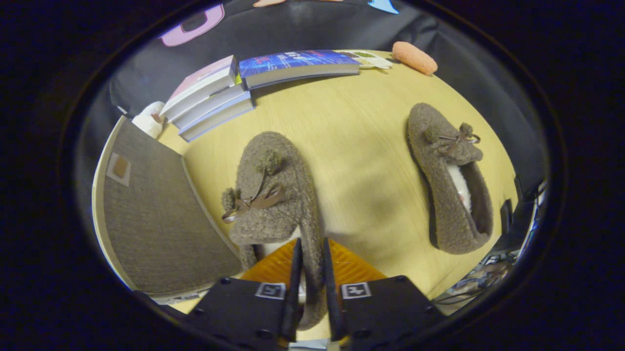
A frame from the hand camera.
The spot at (364, 117) lies at roughly 229 millimetres from the camera.
The depth at the spot at (387, 173) is 186 millimetres.
For the spot at (355, 222) versus the spot at (417, 79), closer to the camera is the spot at (355, 222).
Along the camera's viewing axis, the spot at (340, 233) is 163 millimetres out.
